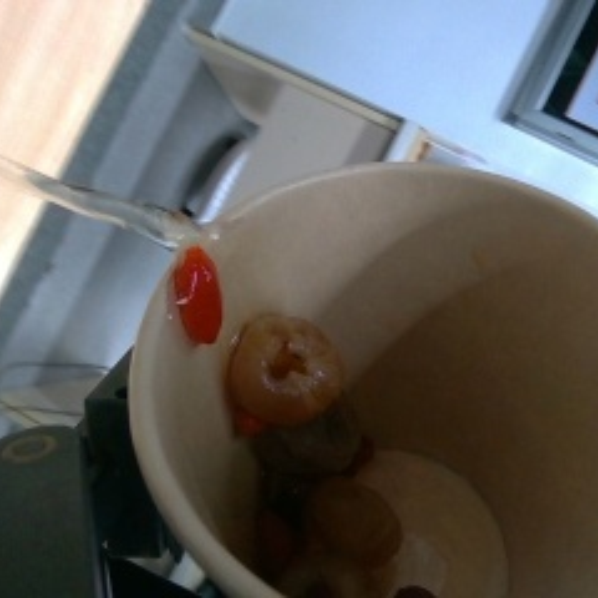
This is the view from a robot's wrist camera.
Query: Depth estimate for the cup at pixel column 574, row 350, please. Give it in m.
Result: 0.09
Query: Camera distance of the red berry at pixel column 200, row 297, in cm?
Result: 8
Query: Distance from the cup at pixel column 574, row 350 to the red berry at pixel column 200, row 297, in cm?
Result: 6
